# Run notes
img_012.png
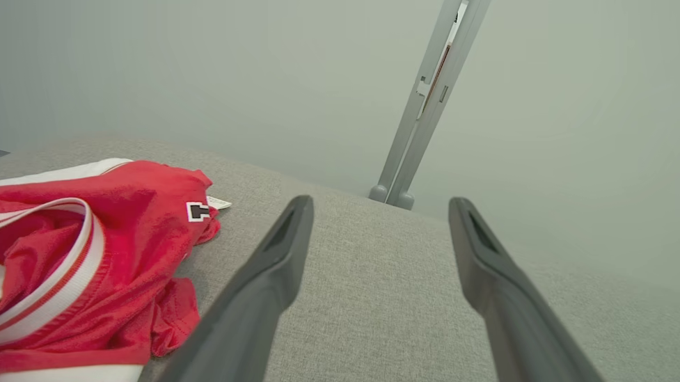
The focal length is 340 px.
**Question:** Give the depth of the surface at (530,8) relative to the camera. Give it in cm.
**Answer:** I'd estimate 59.6 cm.

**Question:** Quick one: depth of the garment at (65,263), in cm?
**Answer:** Roughly 17.5 cm from the viewpoint.

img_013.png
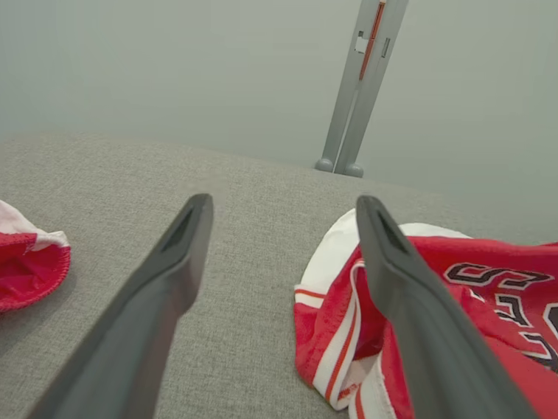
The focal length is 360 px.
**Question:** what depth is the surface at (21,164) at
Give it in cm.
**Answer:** Looks like 34.3 cm.

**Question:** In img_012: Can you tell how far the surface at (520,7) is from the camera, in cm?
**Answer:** Roughly 59.6 cm from the viewpoint.

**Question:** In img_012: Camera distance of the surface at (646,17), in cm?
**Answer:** That's 57.9 cm.

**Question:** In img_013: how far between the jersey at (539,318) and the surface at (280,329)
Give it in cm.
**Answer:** Around 16.3 cm, point to point.

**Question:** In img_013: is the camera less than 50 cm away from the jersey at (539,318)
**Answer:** Yes.

